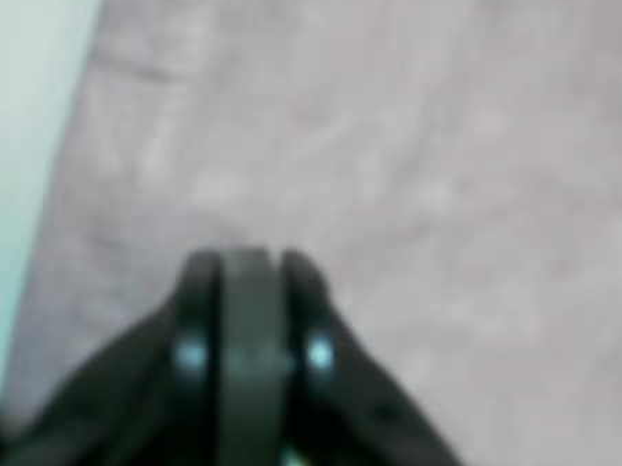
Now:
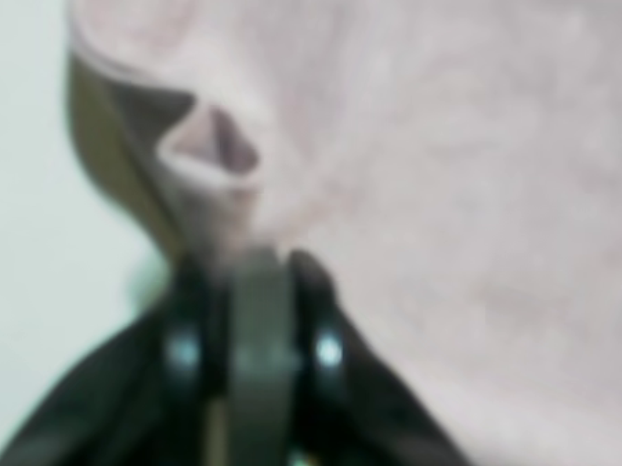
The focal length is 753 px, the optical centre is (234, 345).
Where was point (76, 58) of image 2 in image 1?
moved
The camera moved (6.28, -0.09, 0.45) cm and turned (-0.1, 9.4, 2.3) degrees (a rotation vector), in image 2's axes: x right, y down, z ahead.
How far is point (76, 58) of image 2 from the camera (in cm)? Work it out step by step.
Same point in image 1: it moved, so can't triangulate
Depth ≈ 11.4 cm
